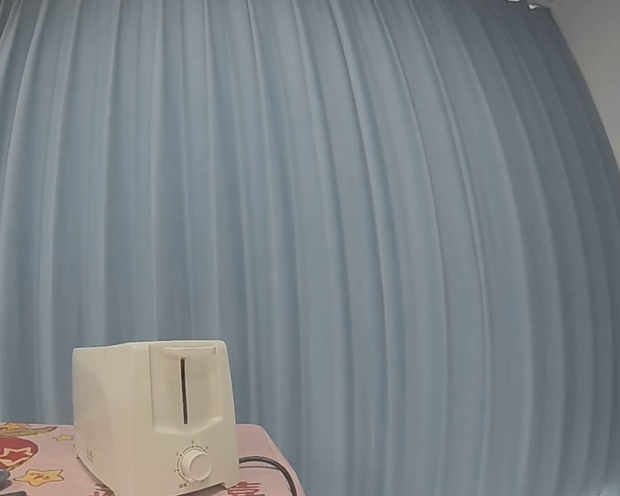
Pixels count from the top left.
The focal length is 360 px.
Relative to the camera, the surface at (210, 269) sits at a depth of 115.6 centimetres.
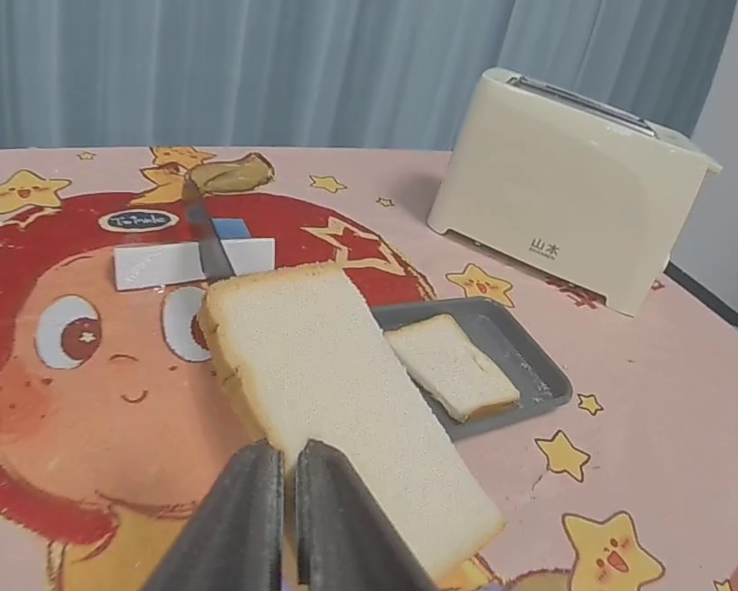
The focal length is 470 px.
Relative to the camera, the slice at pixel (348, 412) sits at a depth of 9.7 centimetres.
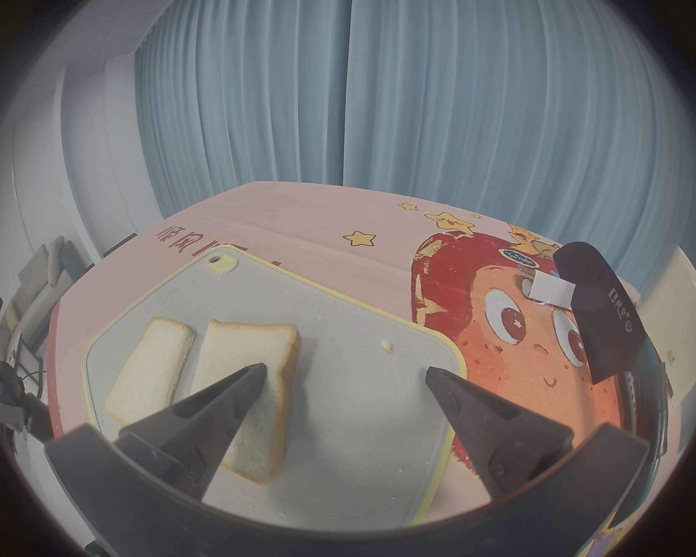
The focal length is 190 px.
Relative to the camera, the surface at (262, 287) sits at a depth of 14.4 centimetres.
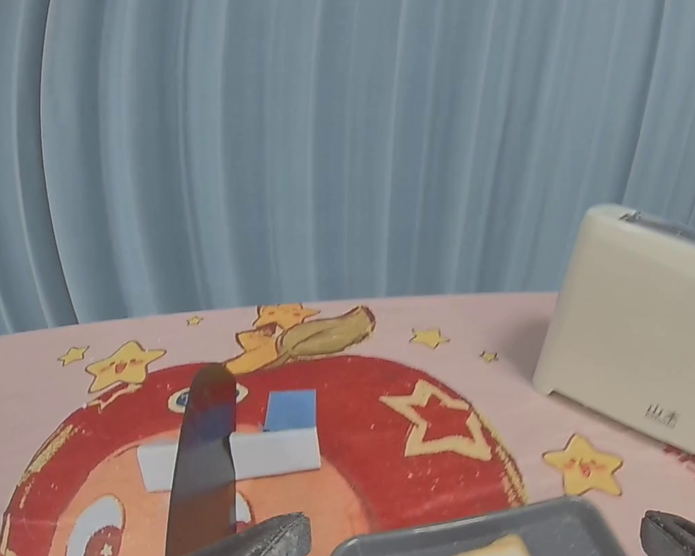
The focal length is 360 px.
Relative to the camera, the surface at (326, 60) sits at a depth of 78.0 centimetres.
